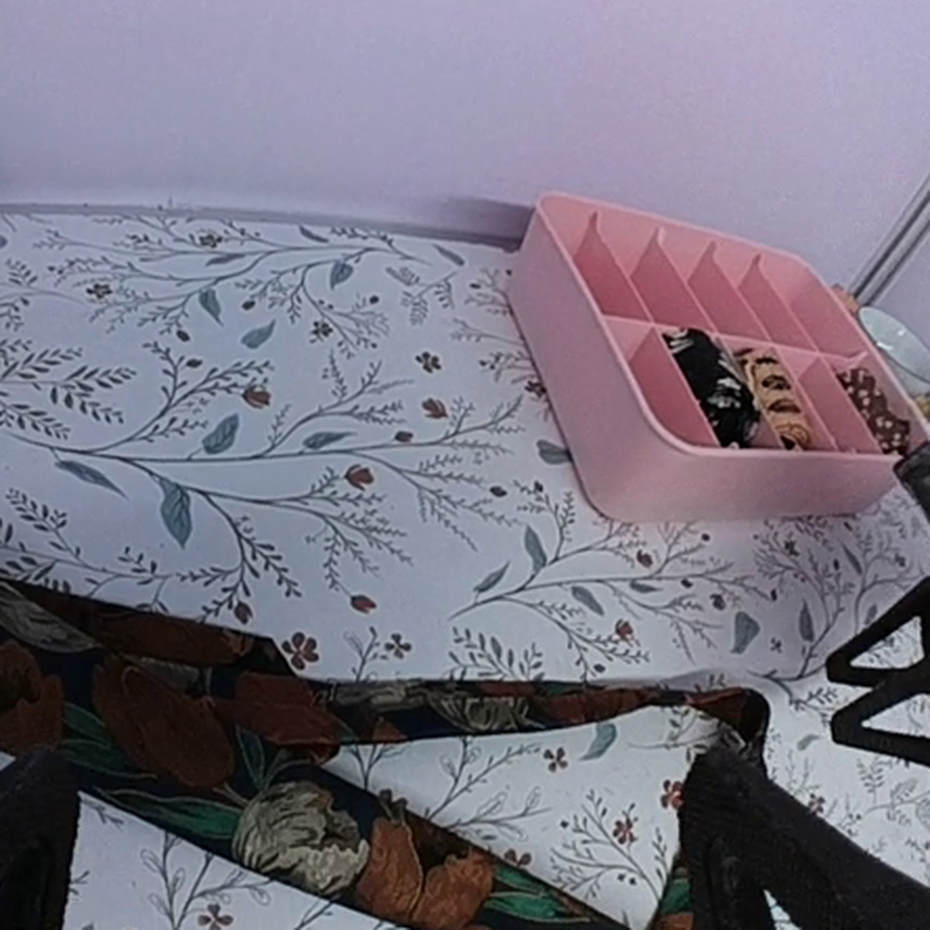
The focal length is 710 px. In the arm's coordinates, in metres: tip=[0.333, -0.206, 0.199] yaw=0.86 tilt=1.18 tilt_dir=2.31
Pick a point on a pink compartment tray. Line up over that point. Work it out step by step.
Pink compartment tray: at (608, 277)
Where the gripper would land: (241, 889)
Gap right in the image ≈ 0.204 m
Gap up in the image ≈ 0.373 m
Image right, in the arm's axes = (cos(yaw), sin(yaw)) = (cos(0.86), sin(0.86)) = (0.652, 0.758)
Image up, in the arm's axes = (-sin(yaw), cos(yaw)) = (-0.758, 0.652)
Move = gap right × image right + gap up × image up = 0.204 × (0.652, 0.758) + 0.373 × (-0.758, 0.652) = (-0.150, 0.398) m
Goal = tip + move = (0.333, -0.206) + (-0.150, 0.398) = (0.183, 0.192) m
Length of the move = √((-0.150)² + 0.398²) = 0.425 m
Lined up to begin with (within 0.02 m)? 0.425 ≥ 0.02, so no
